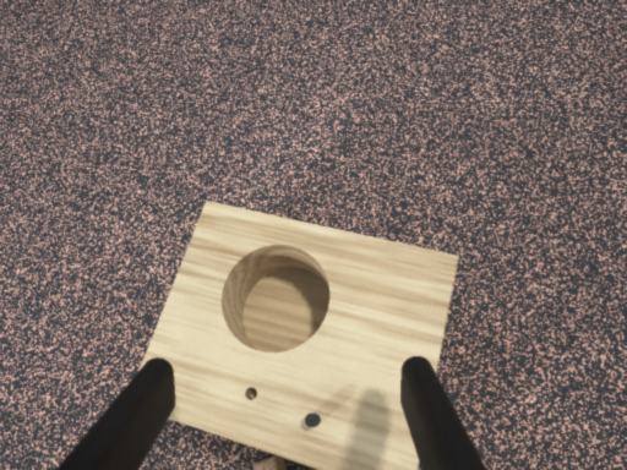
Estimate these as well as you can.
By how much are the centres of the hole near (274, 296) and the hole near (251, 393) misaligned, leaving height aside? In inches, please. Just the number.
1.4
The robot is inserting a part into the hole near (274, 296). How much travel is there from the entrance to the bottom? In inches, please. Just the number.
1.2
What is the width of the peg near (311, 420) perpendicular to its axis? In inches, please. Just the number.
0.2
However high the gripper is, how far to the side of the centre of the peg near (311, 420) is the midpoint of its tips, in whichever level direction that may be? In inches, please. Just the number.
0.4
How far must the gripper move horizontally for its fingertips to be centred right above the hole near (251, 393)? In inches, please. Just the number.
0.8
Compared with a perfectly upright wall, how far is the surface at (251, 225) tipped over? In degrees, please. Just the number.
90
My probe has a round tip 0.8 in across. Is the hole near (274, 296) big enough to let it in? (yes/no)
Yes
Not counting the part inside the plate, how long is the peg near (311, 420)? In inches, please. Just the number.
0.3
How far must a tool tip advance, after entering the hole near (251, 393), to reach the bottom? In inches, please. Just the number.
0.3
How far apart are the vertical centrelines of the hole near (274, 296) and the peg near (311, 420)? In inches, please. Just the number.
1.8
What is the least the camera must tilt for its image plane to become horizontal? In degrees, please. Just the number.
23
